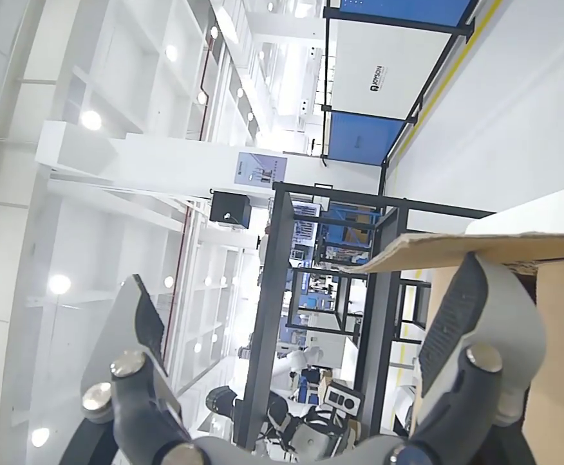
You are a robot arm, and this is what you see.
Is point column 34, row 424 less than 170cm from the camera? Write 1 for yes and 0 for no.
0

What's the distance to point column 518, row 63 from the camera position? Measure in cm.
Approx. 144.7cm.

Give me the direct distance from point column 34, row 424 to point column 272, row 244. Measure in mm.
Approx. 4416mm.

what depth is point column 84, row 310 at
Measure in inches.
Approx. 165.8in.

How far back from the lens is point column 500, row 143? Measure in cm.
Approx. 152.2cm.

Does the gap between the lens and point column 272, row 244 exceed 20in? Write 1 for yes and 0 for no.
1

